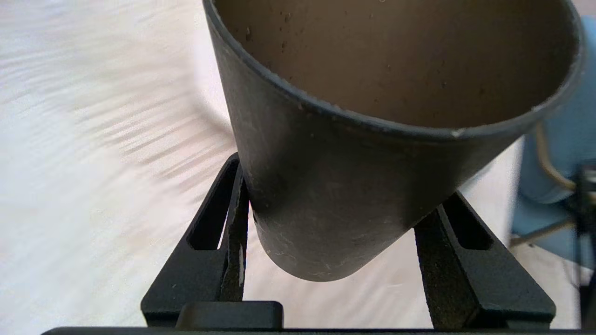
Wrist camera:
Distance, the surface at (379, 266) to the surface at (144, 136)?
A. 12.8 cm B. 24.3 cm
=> B.
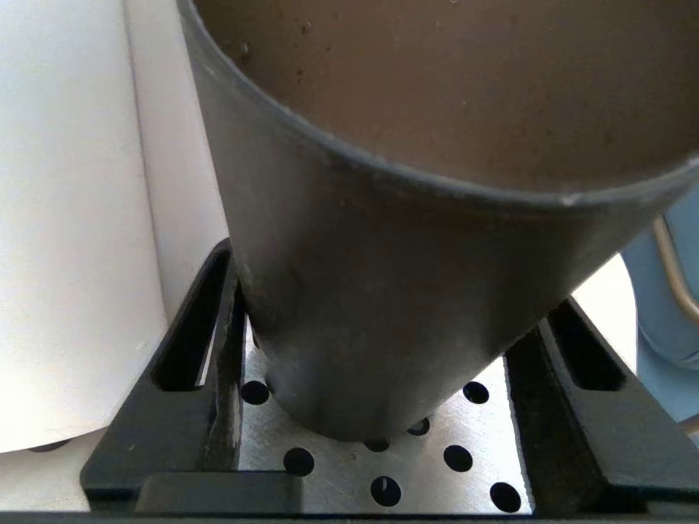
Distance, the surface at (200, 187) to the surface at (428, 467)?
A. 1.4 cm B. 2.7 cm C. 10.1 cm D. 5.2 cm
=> C.
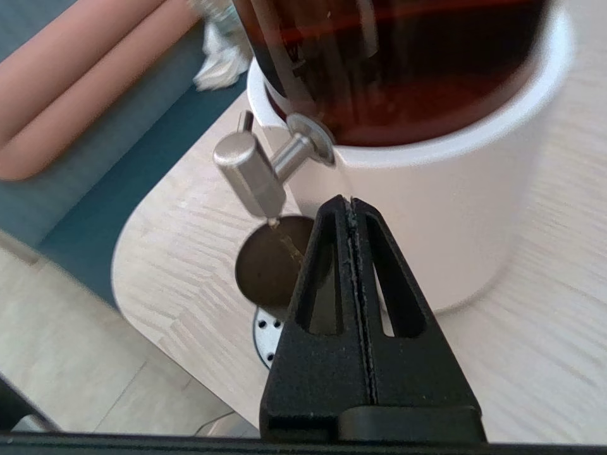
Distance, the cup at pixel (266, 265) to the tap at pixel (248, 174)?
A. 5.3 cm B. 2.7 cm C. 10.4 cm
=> C.
